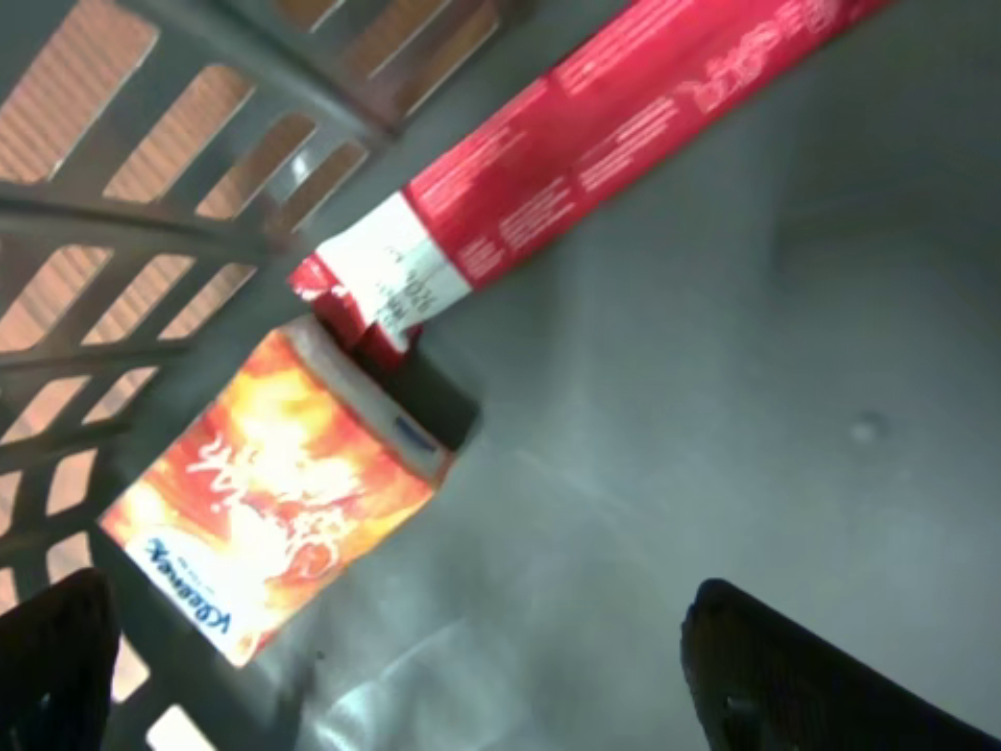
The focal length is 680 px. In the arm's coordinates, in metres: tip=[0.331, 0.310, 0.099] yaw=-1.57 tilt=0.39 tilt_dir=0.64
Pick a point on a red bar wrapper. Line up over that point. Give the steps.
Red bar wrapper: pixel (682, 55)
Going straight down, the gripper lands at: (466, 478)
Gap right in the image ≈ 0.042 m
Gap up in the image ≈ 0.093 m
Image right, in the arm's axes = (cos(yaw), sin(yaw)) = (cos(-1.57), sin(-1.57)) = (0.001, -1.000)
Image up, in the arm's axes = (-sin(yaw), cos(yaw)) = (1.000, 0.001)
Move = gap right * image right + gap up * image up = 0.042 * (0.001, -1.000) + 0.093 * (1.000, 0.001) = (0.093, -0.042) m
Goal = tip + move = (0.331, 0.310) + (0.093, -0.042) = (0.424, 0.268) m
Distance to move = sqrt(0.093^2 + (-0.042)^2) = 0.102 m
Lined up to begin with (within 0.02 m)? 0.102 >= 0.02, so no
